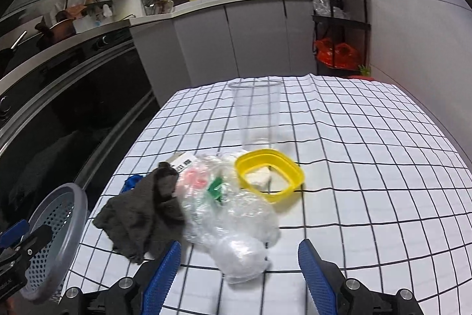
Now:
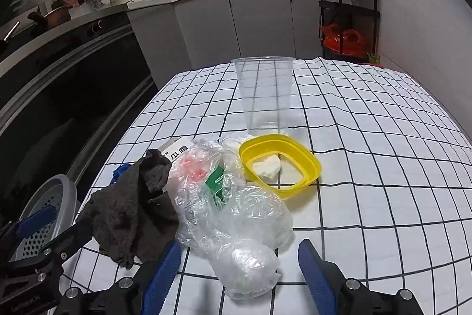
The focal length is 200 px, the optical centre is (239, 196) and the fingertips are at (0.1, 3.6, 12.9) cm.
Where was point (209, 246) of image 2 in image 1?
[211, 241]
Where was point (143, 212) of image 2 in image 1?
[156, 213]
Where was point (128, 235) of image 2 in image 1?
[143, 233]
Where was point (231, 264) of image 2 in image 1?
[228, 252]
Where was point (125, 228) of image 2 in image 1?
[140, 227]
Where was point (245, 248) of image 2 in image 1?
[240, 240]
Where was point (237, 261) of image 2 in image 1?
[233, 249]
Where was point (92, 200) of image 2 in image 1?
[110, 204]
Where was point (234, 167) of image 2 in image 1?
[230, 177]
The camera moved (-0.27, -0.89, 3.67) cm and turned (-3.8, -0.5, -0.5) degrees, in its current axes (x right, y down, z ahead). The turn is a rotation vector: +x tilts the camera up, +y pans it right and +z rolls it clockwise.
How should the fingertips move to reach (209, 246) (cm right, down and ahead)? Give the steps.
Match in image 1: (211, 241)
Lens distortion: small
Corrected for the turn = (211, 241) rotated by (3.8, 0.5, 0.5) degrees = (213, 227)
Parallax in y = 227 - 246 = -19 px
Pixels from centre = 227 - 196 = 31 px
Depth = (focal length * move down - pixels from centre * move ahead) / parallax = (200 * (-0.89) - 31 * 3.67) / (-19) = (-178 - 113.77) / (-19) = -291.77 / (-19) = 15.4 cm
Right of the camera = (x - centre x) * depth / focal length = (209 - 239) * 15.4 / 200 = -2.3 cm
Down from the camera = (y - centre y) * depth / focal length = (246 - 196) * 15.4 / 200 = 3.9 cm
From the fingertips = (right, down, depth) - fingertips = (-2.3, 3.9, 15.4) - (0.1, 3.6, 12.9) = (-2.4, 0.3, 2.5) cm
Between the fingers? no
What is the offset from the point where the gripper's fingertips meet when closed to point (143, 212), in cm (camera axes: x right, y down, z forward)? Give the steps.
Match in image 1: (156, 213)
Lens distortion: too large to triangulate
Estimated depth: about 13.5 cm
Right of the camera: about -7.1 cm
Down from the camera: about 1.1 cm
From the fingertips = (right, down, depth) - fingertips = (-7.1, 1.1, 13.5) - (0.1, 3.6, 12.9) = (-7.2, -2.5, 0.6) cm
Between the fingers? no
